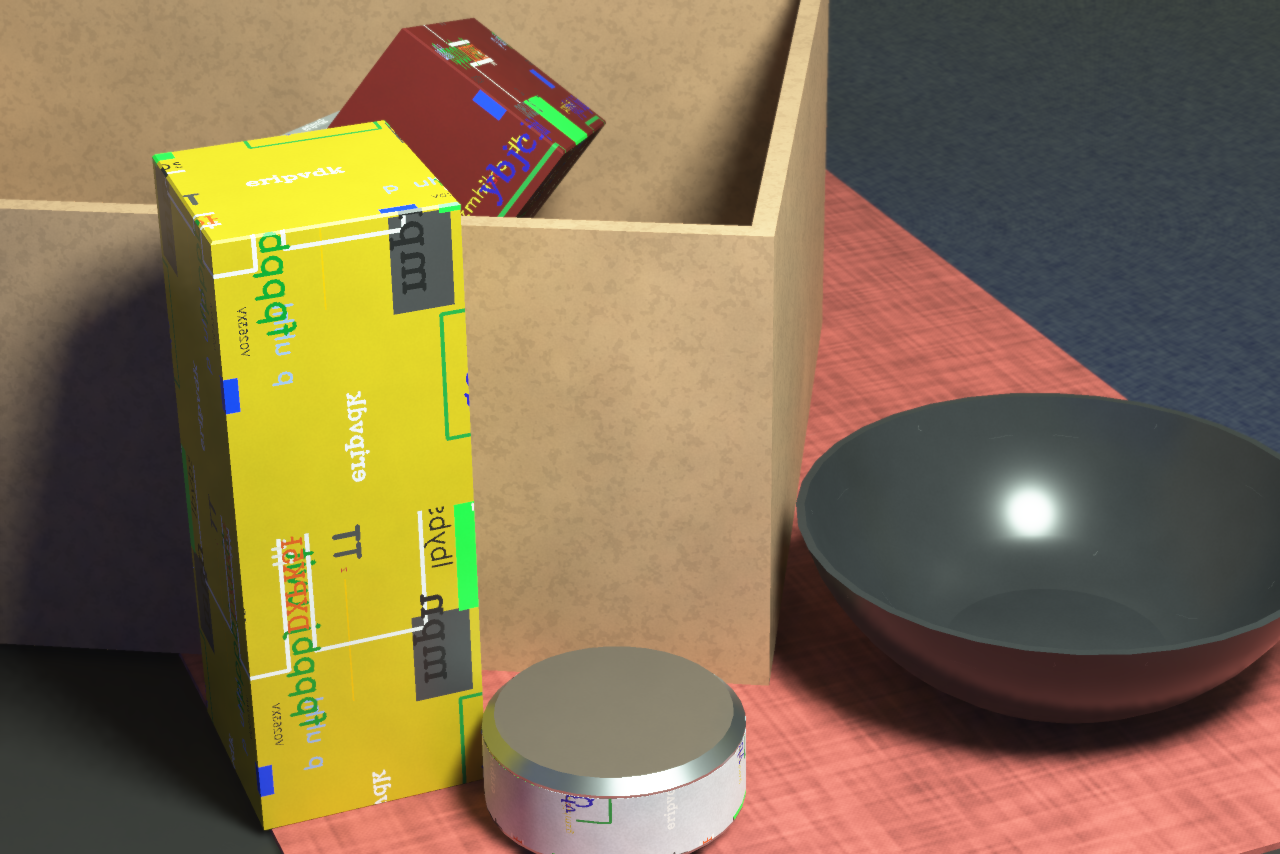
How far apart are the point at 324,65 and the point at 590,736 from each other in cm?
42.5

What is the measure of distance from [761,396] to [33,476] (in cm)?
25.7

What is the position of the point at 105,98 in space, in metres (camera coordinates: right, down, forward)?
(-0.235, -0.144, 1.202)

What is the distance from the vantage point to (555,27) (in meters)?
1.16

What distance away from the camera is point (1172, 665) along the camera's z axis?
0.87 metres

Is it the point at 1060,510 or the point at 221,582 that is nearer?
the point at 221,582

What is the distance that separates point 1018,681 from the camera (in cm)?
87.9

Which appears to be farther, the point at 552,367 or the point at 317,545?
the point at 552,367

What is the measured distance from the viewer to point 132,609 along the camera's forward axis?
972mm

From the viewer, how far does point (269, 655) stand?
2.797ft

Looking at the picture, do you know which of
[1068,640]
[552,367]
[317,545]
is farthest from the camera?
[1068,640]

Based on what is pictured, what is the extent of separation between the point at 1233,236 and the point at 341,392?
2236 millimetres

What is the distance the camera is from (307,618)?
852 millimetres

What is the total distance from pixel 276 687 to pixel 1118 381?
1858 millimetres

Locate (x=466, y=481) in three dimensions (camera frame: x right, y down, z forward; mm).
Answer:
(-54, 17, 853)

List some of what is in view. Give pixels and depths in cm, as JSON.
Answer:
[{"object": "bowl", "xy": [1052, 550], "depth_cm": 101.4}, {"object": "box", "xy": [326, 464], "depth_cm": 83.1}]

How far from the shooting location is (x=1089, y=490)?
1019 mm

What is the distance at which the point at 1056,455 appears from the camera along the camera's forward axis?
1.02 meters
